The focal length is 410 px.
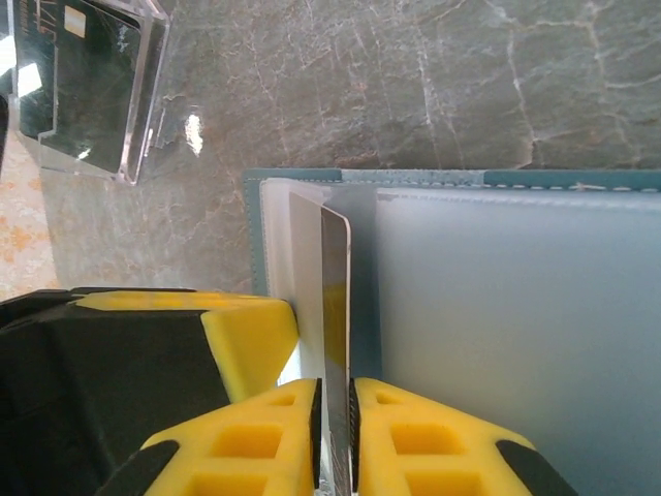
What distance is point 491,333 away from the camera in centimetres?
7.0

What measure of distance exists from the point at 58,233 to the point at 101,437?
42.8cm

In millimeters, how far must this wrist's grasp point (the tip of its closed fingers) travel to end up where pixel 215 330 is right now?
36

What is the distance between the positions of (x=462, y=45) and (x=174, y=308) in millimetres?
96

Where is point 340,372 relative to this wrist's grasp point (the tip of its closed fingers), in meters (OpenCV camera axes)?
(0.001, -0.005, 0.001)

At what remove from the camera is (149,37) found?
0.612ft

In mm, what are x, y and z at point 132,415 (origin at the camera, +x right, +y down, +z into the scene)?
(-49, 42, 98)

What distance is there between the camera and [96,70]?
192 mm

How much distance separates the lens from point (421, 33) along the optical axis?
0.315ft

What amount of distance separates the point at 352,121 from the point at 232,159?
67mm

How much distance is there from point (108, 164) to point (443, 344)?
0.744 feet

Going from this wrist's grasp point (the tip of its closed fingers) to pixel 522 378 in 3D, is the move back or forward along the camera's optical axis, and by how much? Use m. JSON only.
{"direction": "back", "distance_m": 0.025}

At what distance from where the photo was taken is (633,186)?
7.1 cm

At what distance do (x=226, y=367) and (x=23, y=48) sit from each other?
0.194m

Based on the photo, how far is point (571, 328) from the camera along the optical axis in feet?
0.203

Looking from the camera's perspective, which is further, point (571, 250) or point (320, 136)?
point (320, 136)

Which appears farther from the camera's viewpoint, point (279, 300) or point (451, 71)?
point (279, 300)

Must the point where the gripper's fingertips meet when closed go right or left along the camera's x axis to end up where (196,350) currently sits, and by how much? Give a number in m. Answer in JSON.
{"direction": "left", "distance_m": 0.036}

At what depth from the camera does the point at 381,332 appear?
8.6 centimetres

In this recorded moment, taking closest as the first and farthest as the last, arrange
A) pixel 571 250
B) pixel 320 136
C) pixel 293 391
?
pixel 571 250 → pixel 293 391 → pixel 320 136

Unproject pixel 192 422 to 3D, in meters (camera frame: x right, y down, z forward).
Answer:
(-0.024, 0.030, 0.069)

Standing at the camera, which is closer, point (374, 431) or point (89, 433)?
point (374, 431)

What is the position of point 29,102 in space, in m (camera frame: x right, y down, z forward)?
(-0.159, -0.074, 0.208)

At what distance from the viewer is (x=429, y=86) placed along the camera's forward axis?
0.319 ft

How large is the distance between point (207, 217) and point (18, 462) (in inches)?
4.55

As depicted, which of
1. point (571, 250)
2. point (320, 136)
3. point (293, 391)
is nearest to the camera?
point (571, 250)

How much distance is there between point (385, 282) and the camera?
0.083m
